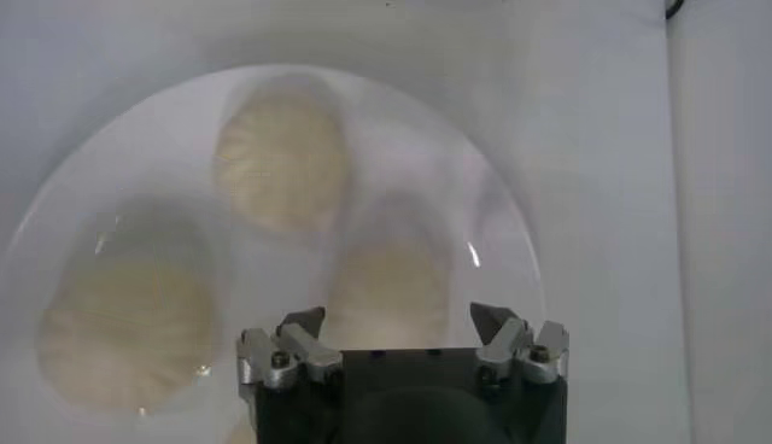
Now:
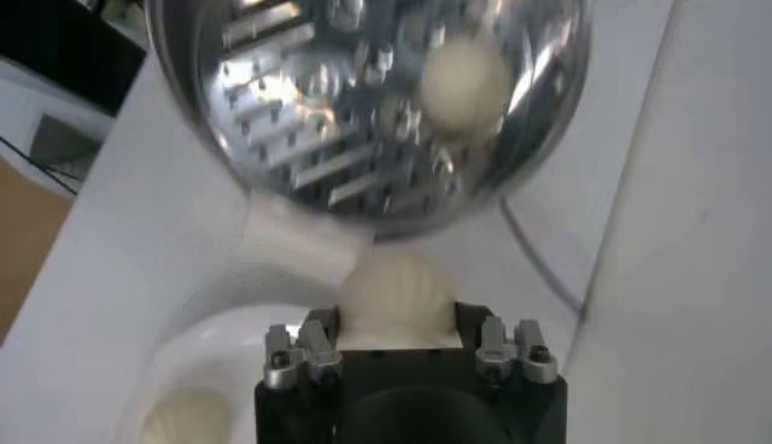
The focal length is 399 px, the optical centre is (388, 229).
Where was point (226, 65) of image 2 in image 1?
out of view
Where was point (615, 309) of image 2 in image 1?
out of view
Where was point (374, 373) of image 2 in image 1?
on the gripper
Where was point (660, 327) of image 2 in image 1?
out of view
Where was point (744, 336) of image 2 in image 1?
out of view
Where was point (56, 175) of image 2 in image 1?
out of view
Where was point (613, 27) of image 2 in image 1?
out of view
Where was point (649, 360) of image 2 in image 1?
out of view
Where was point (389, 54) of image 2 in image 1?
out of view
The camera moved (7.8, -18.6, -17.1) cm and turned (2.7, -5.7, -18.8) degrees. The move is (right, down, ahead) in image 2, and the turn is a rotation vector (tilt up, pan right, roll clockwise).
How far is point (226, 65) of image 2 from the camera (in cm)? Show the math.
In image 1: out of view, so can't triangulate
Depth by eye ≈ 31.6 cm
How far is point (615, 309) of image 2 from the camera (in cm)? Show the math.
In image 1: out of view, so can't triangulate
Depth by eye ≈ 44.2 cm
